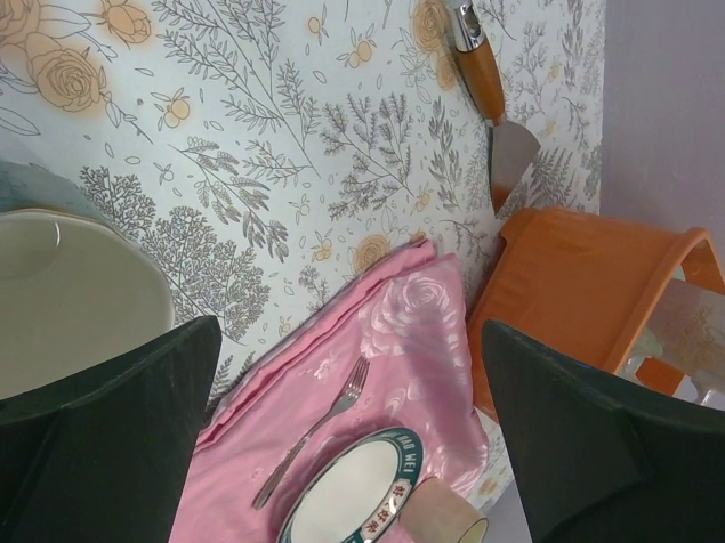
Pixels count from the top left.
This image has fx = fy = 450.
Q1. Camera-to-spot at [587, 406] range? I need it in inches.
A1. Approximately 3.2 inches

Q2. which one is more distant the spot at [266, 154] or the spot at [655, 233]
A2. The spot at [655, 233]

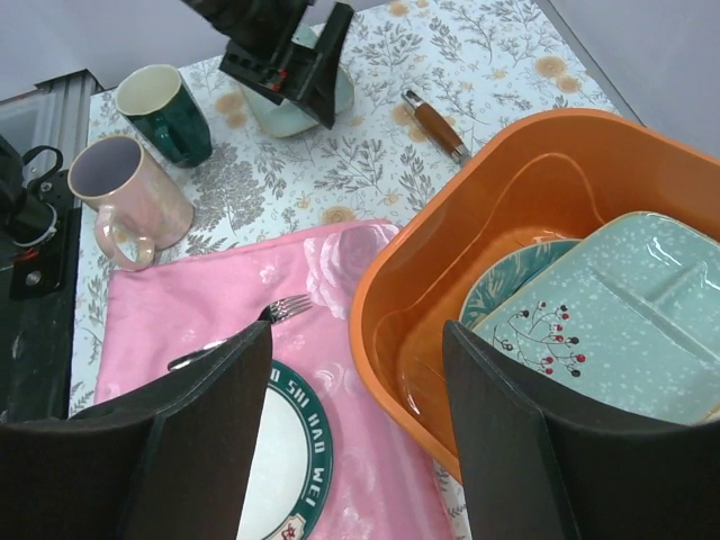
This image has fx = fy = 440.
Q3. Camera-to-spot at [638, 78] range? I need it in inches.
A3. Approximately 20.7 inches

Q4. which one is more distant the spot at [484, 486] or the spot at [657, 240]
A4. The spot at [657, 240]

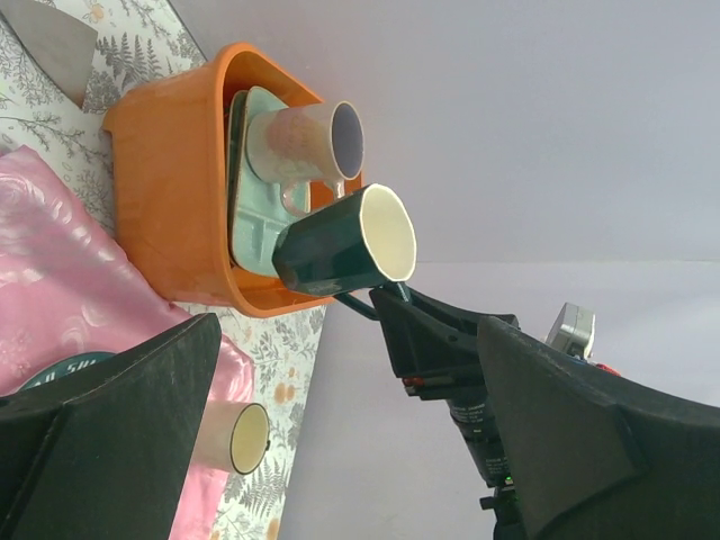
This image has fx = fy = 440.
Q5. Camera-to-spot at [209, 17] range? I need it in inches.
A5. Approximately 23.5 inches

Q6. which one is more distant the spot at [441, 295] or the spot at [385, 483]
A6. The spot at [441, 295]

